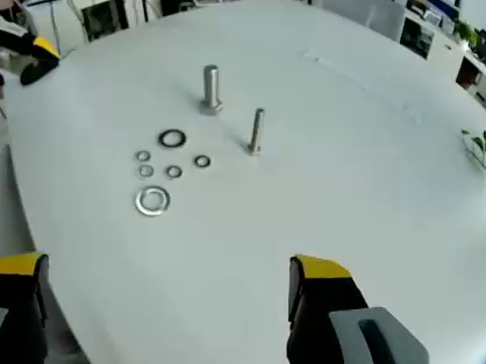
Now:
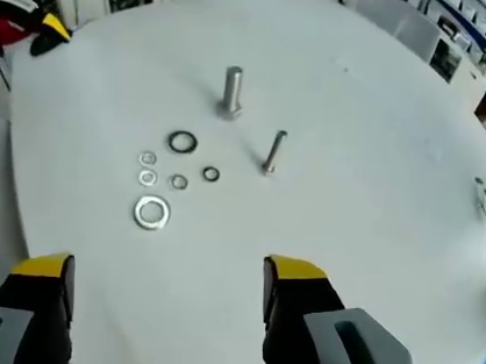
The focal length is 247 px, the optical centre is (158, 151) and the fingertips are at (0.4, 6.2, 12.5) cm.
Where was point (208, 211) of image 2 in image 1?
[204, 194]
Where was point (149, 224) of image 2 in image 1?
[151, 212]
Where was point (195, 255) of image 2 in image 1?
[198, 234]
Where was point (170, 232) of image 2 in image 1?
[171, 216]
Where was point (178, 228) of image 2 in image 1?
[178, 212]
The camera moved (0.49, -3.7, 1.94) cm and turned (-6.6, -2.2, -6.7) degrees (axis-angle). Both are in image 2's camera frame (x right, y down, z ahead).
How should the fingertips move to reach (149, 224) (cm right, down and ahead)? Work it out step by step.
Match in image 1: (151, 212)
Lens distortion: small
With the camera's turn undone = (151, 212) rotated by (6.6, 2.2, 6.7) degrees = (155, 182)
Disparity in y = 182 − 224 = -42 px
Pixels from centre = 182 − 151 = 31 px
Depth = (focal length × move down − pixels from centre × move ahead) / disparity = (247 × (-3.7) − 31 × 1.94) / (-42) = (-913.9 − 60.14) / (-42) = -974.04 / (-42) = 23.2 cm
Right of the camera ≈ -0.8 cm
Down from the camera ≈ 7.1 cm
Offset = (right, down, depth) − fingertips = (-0.8, 7.1, 23.2) − (0.4, 6.2, 12.5) = (-1.2, 0.9, 10.7) cm
Between the fingers? no
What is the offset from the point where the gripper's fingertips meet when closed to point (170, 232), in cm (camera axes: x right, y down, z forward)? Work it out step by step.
Match in image 1: (171, 216)
Lens distortion: small
With the camera's turn undone = (171, 216) rotated by (6.6, 2.2, 6.7) degrees = (174, 188)
Disparity in y = 188 − 232 = -44 px
Pixels from centre = 188 − 151 = 37 px
Depth = (focal length × move down − pixels from centre × move ahead) / disparity = (247 × (-3.7) − 37 × 1.94) / (-44) = (-913.9 − 71.78) / (-44) = -985.68 / (-44) = 22.4 cm
Right of the camera ≈ 1.2 cm
Down from the camera ≈ 7.6 cm
Offset = (right, down, depth) − fingertips = (1.2, 7.6, 22.4) − (0.4, 6.2, 12.5) = (0.8, 1.4, 9.9) cm
Between the fingers? no
